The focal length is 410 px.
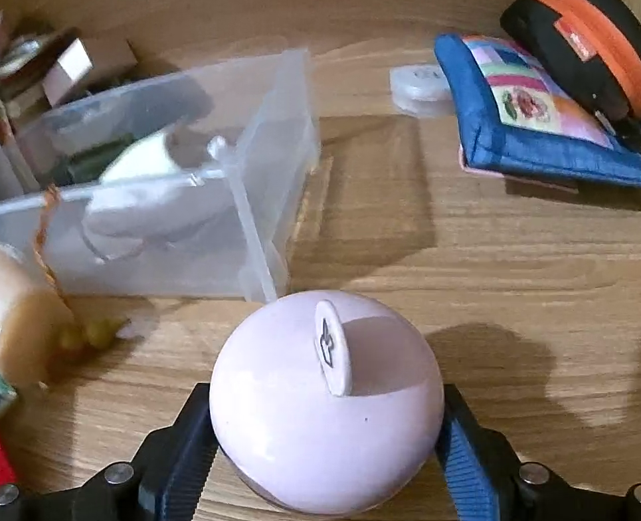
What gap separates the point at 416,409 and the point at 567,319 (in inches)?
4.65

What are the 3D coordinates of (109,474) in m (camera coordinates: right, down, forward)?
(-0.043, 0.043, 0.067)

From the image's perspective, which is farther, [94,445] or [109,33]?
[109,33]

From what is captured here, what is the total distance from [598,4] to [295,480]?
0.893ft

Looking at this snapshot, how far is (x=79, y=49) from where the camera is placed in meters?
0.29

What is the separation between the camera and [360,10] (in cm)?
31.7

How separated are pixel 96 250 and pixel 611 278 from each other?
26.3 centimetres

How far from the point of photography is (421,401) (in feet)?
0.29

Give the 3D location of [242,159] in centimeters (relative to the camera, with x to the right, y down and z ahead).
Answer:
(-2.8, -3.6, 14.2)

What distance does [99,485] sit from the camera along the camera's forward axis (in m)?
0.06

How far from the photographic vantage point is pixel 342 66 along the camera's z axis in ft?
1.17

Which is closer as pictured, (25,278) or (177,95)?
(25,278)

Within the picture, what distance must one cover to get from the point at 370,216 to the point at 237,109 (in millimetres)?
135

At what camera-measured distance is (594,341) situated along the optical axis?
0.15 m

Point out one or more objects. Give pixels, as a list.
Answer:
- clear bin (171, 222)

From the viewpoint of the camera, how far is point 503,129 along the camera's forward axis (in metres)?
0.19

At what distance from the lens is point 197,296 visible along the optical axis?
202 mm

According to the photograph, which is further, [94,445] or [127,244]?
[127,244]
